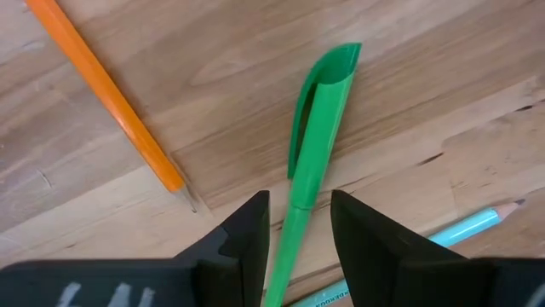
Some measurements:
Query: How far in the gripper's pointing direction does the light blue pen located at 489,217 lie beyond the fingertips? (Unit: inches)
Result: About 0.5 in.
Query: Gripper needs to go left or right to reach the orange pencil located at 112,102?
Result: Left, as far as I can tell.
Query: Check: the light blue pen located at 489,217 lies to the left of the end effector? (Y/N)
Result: N.
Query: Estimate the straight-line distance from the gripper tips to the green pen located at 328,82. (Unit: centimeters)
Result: roughly 4.6 cm
